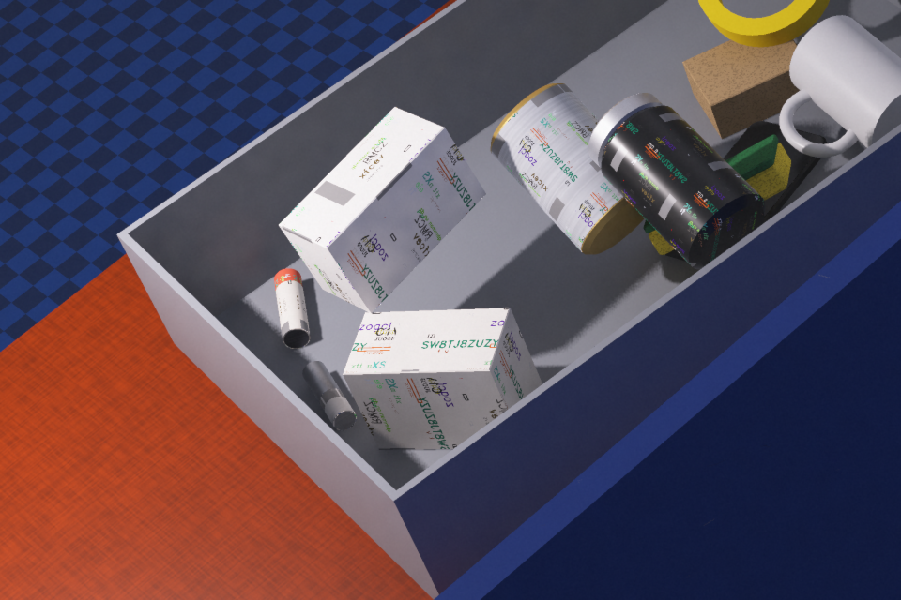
[INFO] measured depth of the surface at (780, 292) (m): 2.3
[INFO] camera-to-mug at pixel (844, 85) distance (m): 2.4
[INFO] the box at pixel (383, 209) camera range (m): 2.3
[INFO] straight-line distance the mug at pixel (844, 85) to the surface at (780, 292) (m): 0.2
[INFO] closest to lens, the surface at (267, 583) or the surface at (365, 48): surface at (267, 583)
[INFO] the surface at (799, 162) range from camera (m): 2.4
[INFO] sensor-to-surface at (626, 170) distance (m): 2.3
